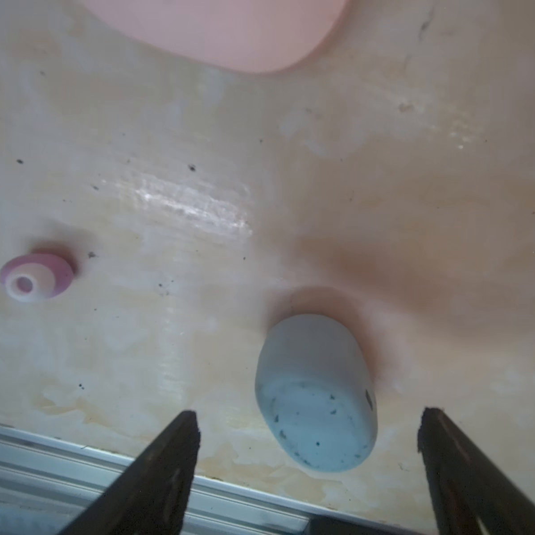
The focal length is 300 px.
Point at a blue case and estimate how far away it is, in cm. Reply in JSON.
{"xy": [317, 393], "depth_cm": 9.8}
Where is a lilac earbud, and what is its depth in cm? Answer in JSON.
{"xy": [36, 277], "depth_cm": 9.8}
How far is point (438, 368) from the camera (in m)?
0.126
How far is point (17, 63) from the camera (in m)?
0.086
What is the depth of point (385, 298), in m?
0.113
